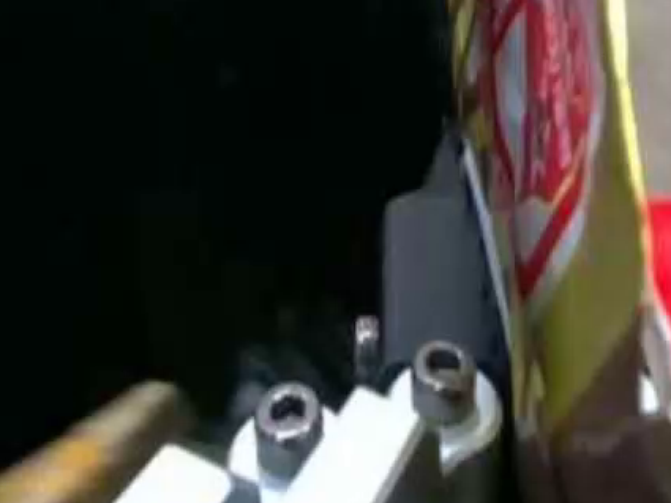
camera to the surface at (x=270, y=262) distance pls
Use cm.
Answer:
Around 40.1 cm.
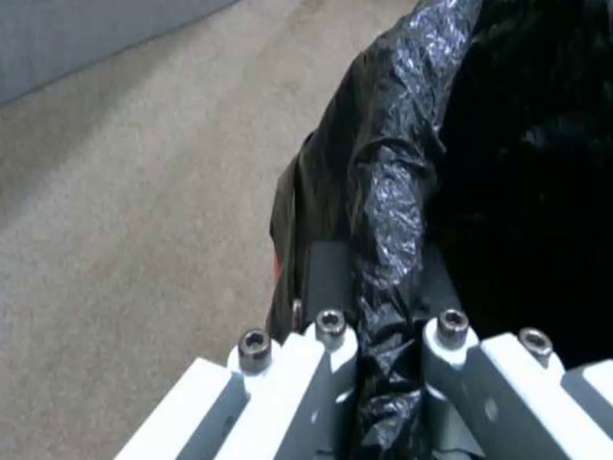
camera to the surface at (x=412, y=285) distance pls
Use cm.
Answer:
Around 9.2 cm.
